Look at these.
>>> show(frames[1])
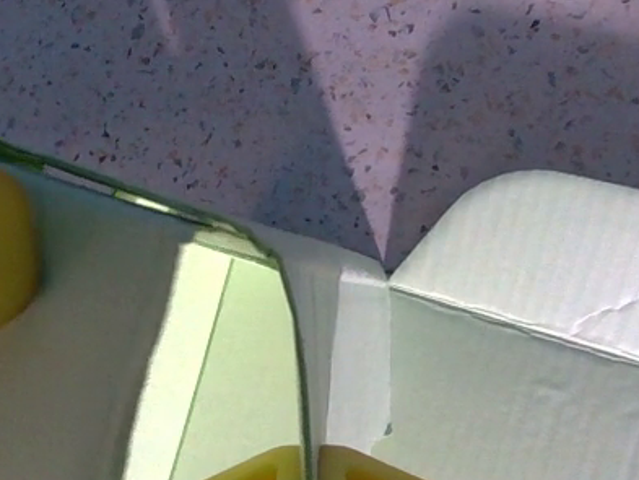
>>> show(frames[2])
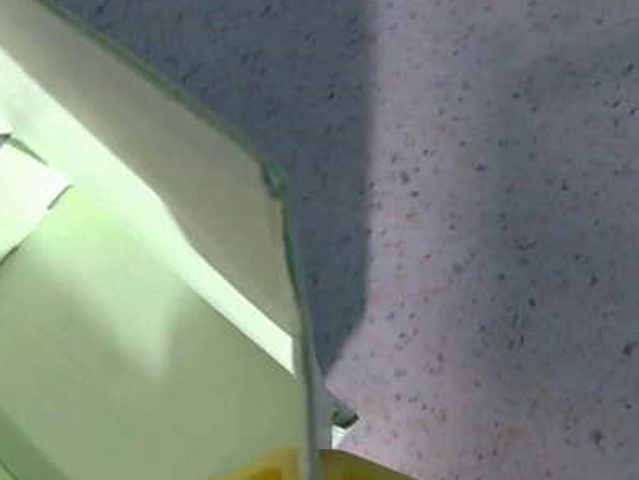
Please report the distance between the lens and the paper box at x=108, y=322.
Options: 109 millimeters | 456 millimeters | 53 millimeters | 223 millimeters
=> 223 millimeters
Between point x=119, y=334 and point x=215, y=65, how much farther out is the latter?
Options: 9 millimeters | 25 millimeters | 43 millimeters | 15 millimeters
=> 43 millimeters
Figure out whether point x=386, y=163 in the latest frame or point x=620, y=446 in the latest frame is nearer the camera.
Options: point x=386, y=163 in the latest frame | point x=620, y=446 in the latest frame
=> point x=620, y=446 in the latest frame
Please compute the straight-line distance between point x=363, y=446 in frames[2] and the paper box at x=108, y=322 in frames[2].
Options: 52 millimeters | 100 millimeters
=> 100 millimeters
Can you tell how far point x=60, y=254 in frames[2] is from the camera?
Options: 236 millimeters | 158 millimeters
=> 236 millimeters
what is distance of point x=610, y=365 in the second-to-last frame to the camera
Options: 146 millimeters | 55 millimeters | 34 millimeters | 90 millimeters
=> 146 millimeters
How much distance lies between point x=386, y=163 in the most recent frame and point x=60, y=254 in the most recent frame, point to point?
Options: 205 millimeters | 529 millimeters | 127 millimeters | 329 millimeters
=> 127 millimeters
